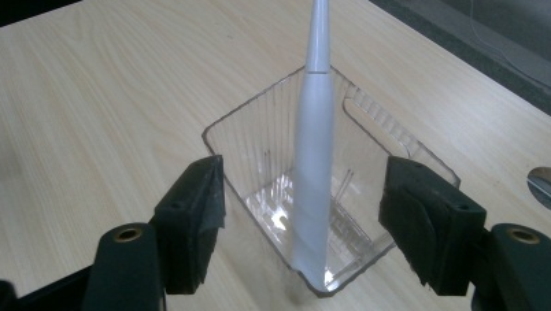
The toothbrush at (313, 150) appears at a camera distance of 18 centimeters.
The spot at pixel (48, 226) appears at a camera distance of 25 centimeters.
The spot at pixel (443, 171) is at a depth of 15 centimeters.
Seen from the camera, the spot at pixel (528, 254) lies at a depth of 6 centimeters.
